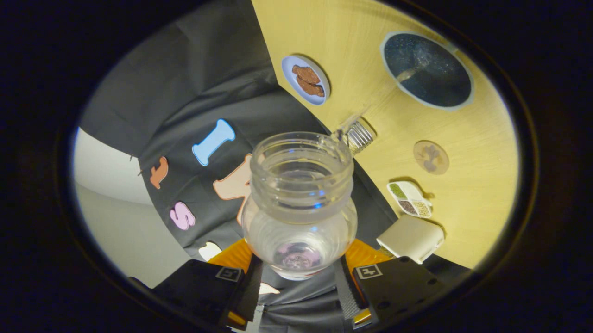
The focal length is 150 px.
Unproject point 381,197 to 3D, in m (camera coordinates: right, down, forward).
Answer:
(0.399, 0.142, 0.660)

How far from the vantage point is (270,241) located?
0.084m

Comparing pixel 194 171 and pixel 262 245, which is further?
pixel 194 171

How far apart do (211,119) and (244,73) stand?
39.0 cm

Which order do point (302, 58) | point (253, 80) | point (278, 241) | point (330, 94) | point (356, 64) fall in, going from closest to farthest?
1. point (278, 241)
2. point (356, 64)
3. point (302, 58)
4. point (330, 94)
5. point (253, 80)

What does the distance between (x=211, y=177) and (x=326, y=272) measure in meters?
0.903

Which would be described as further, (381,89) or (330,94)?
(330,94)

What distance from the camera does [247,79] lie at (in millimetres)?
701

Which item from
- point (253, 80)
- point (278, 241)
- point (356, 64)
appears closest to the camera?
point (278, 241)

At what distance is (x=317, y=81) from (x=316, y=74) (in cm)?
2.8

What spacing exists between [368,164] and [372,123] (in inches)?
8.16

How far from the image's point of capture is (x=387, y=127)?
0.279 metres

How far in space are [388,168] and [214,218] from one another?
2.854ft

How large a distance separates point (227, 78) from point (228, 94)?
148mm

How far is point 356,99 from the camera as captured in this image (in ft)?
0.967

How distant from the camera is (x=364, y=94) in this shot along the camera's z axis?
258 millimetres

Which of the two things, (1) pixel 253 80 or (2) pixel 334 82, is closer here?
(2) pixel 334 82

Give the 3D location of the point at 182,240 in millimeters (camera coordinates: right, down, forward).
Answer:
(-826, 550, 712)

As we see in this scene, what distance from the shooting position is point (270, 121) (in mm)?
711

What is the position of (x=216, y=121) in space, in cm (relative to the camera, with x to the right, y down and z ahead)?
(-49.2, -33.9, 74.3)

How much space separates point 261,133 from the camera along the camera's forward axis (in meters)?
0.718

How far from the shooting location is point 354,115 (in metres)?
0.356

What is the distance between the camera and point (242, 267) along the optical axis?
7.6 centimetres
